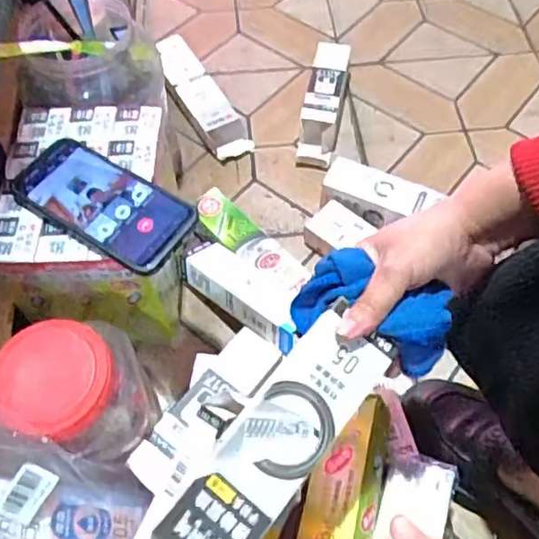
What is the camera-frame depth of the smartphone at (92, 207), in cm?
53.7
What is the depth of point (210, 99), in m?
0.824
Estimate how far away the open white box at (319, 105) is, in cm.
83.4
